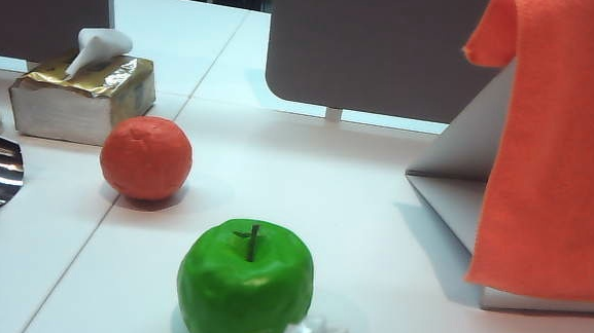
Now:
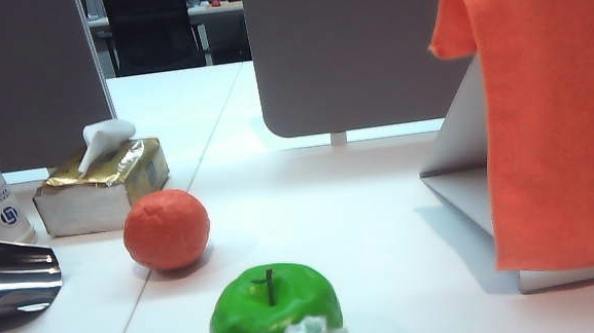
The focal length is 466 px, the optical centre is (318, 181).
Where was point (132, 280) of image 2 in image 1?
[97, 199]
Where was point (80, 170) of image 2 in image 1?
[68, 72]
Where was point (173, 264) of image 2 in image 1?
[146, 195]
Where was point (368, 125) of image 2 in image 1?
[366, 109]
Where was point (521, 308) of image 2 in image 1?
[479, 322]
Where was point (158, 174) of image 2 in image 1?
[144, 99]
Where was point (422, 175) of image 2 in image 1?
[408, 172]
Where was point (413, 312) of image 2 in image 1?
[376, 301]
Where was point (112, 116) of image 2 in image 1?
[111, 26]
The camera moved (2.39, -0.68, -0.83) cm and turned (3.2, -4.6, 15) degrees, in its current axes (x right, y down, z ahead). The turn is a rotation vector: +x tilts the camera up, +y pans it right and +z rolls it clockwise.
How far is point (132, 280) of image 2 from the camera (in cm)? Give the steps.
Same point in image 1: (97, 199)
Lens distortion: small
With the camera's turn undone = (97, 199) rotated by (-3.2, 4.6, -15) degrees = (155, 274)
Parallax in x = 155 - 132 = 23 px
Pixels from centre = 155 - 318 = -163 px
Depth = (focal length * move right - pixels from centre * move ahead) / parallax = (466 * 2.39 - (-163) * (-0.83)) / 23 = (1113.74 - 135.29) / 23 = 978.45 / 23 = 42.5 cm
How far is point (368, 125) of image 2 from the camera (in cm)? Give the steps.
Same point in image 1: (366, 109)
Lens distortion: small
With the camera's turn undone = (366, 109) rotated by (-3.2, 4.6, -15) degrees = (386, 120)
Parallax in x = 386 - 368 = 18 px
Pixels from centre = 386 - 318 = 68 px
Depth = (focal length * move right - pixels from centre * move ahead) / parallax = (466 * 2.39 - 68 * (-0.83)) / 18 = (1113.74 - (-56.44)) / 18 = 1170.18 / 18 = 65.0 cm
